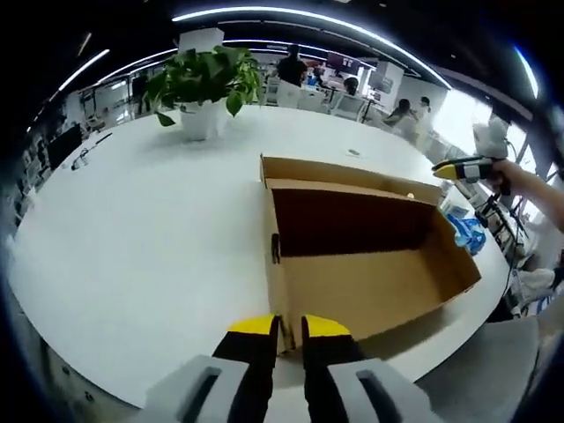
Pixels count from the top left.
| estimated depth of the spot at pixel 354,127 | 843 millimeters |
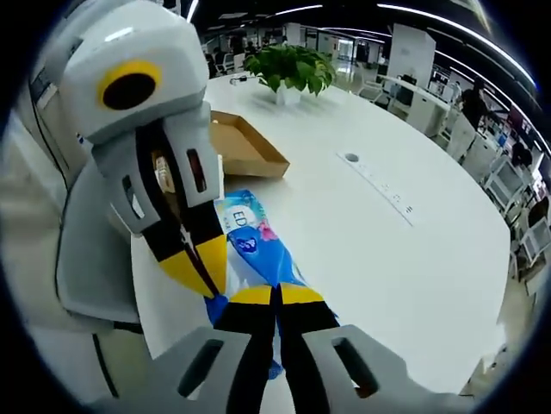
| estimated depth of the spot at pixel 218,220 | 108 millimeters |
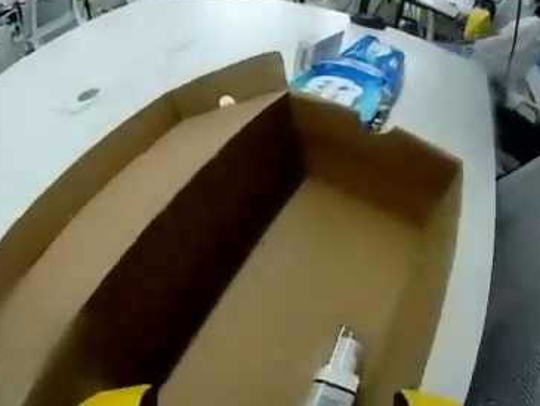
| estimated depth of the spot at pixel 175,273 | 187 millimeters |
